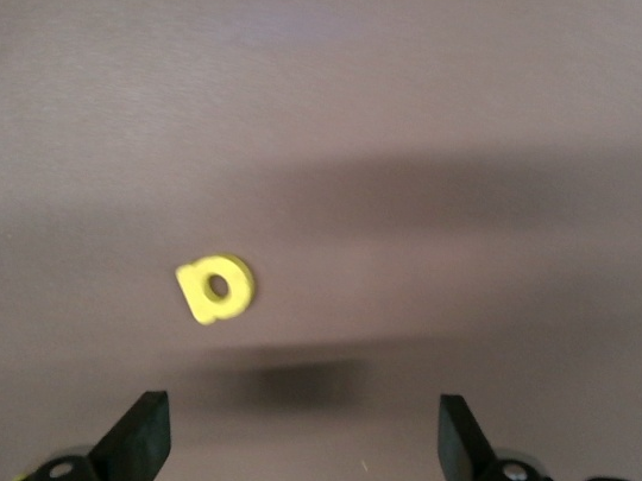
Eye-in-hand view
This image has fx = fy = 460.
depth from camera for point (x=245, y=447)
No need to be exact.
around 0.20 m

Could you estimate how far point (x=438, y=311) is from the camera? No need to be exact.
around 0.18 m

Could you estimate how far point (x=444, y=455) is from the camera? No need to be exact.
around 0.14 m

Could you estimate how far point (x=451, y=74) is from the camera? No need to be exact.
around 0.16 m

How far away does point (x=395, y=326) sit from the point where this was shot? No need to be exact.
around 0.18 m

